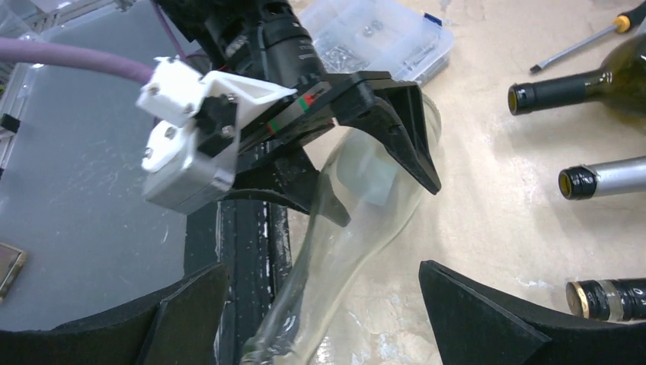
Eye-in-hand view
Viewed upside down, would the wine bottle near x=611, y=85 look higher in the photo than the dark bottle near x=602, y=299?
Answer:
No.
Which way must the camera pan, left or right, for the dark bottle near x=602, y=299 to arrive at the middle of the frame?
Answer:
Right.
If this photo were flipped upside down, would the wine bottle near x=611, y=85 appear below the dark bottle near x=602, y=299?
Answer:
Yes.
